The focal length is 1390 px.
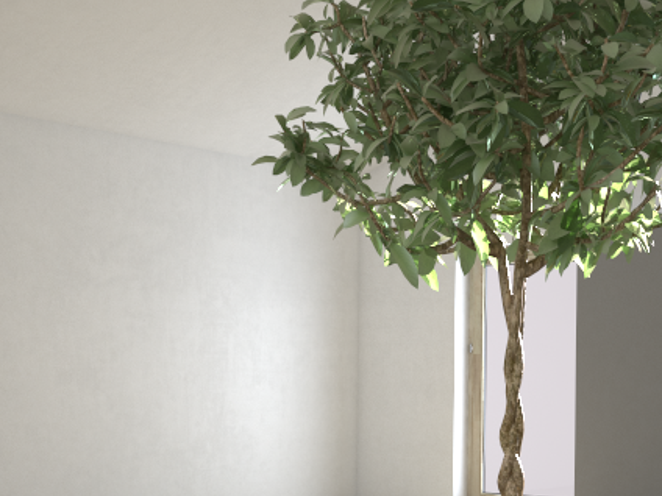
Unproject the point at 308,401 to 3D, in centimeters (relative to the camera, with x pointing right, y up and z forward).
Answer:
(-18, -123, 1100)

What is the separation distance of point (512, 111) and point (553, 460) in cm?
876

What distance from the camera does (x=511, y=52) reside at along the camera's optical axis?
224 cm

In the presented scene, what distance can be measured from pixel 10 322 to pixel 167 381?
55.2 inches

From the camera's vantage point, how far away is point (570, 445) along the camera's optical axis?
10.4 m

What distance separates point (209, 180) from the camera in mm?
10303

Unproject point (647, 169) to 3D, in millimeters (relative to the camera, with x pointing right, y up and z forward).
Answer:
(514, 127, 2253)

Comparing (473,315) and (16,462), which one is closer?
(16,462)

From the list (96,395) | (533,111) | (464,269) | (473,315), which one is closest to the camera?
(533,111)

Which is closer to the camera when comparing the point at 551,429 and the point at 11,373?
the point at 11,373

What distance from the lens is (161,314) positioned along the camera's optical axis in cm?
987

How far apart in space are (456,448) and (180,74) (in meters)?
3.75

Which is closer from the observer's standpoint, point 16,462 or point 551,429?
point 16,462

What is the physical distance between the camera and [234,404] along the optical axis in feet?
34.0

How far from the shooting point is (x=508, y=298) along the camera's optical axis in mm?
2315

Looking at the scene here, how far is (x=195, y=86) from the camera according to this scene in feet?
30.6

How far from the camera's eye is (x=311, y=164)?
2.33 meters

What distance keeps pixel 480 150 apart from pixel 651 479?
7.73 metres

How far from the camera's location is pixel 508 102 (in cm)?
199

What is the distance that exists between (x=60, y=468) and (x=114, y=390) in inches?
27.1

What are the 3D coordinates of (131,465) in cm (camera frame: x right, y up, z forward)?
(-138, -151, 957)

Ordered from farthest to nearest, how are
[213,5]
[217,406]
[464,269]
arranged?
[217,406] > [213,5] > [464,269]

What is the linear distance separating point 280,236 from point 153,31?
270cm
